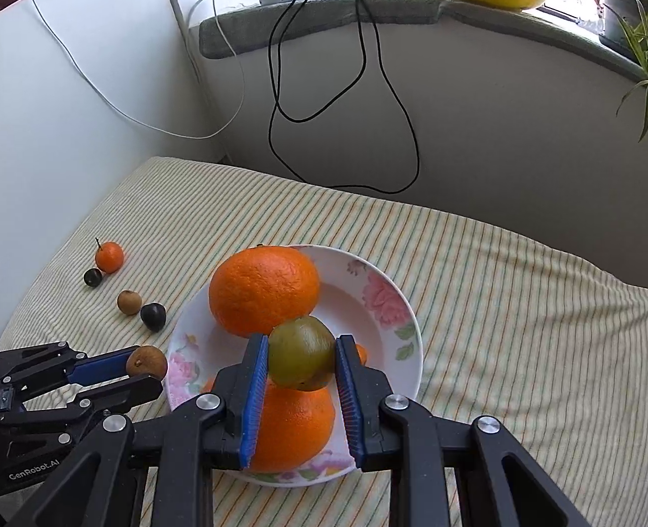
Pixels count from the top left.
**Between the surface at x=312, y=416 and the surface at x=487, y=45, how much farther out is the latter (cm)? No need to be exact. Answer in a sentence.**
Depth difference is 13 cm.

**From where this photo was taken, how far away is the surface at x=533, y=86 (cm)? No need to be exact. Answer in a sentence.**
It's 27 cm away.

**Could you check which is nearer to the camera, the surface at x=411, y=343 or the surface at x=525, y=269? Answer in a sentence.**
That would be the surface at x=411, y=343.

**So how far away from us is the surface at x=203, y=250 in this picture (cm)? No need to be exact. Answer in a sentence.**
I'd estimate 30 cm.

